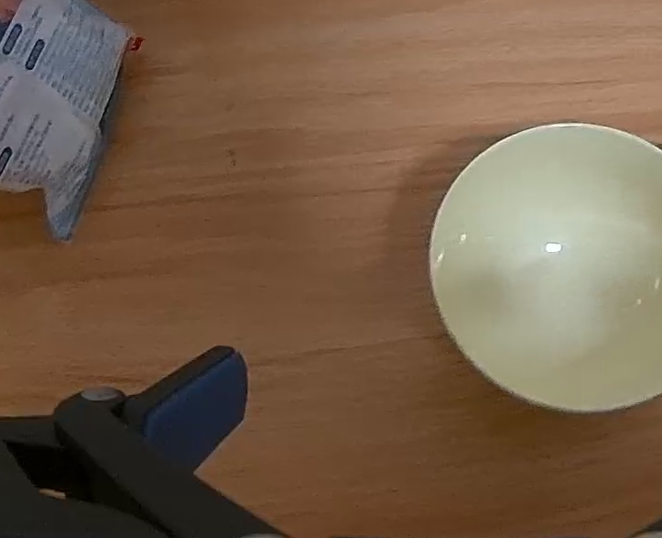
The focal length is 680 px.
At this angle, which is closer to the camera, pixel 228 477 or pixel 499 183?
pixel 499 183

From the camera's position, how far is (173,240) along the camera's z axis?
1.032 feet

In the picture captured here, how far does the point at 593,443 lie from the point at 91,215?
0.839 feet

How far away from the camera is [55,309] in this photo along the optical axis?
0.312 metres

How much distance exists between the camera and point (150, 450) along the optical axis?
0.278 ft

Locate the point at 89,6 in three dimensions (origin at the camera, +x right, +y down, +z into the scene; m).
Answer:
(-0.131, -0.130, 0.319)

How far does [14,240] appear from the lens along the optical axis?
32.8 cm

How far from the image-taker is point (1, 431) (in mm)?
93

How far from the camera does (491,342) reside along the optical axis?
9.17 inches

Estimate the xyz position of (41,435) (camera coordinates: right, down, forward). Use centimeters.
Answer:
(-4.5, 2.6, 9.5)

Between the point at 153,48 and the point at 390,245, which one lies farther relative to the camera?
the point at 153,48

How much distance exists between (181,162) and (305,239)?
0.253 ft

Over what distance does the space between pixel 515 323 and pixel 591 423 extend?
0.189 ft

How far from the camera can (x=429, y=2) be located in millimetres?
339

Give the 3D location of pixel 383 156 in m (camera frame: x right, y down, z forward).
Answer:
(0.024, -0.053, 0.313)

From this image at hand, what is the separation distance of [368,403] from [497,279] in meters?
0.075

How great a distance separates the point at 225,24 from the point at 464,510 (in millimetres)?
274

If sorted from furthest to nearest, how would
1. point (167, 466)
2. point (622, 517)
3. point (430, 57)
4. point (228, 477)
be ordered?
1. point (430, 57)
2. point (228, 477)
3. point (622, 517)
4. point (167, 466)

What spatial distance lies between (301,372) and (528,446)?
9.9cm

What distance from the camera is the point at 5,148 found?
0.283m

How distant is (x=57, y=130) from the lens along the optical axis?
29.7 cm

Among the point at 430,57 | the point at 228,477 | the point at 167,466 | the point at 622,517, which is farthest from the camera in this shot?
the point at 430,57

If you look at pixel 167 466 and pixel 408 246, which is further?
pixel 408 246
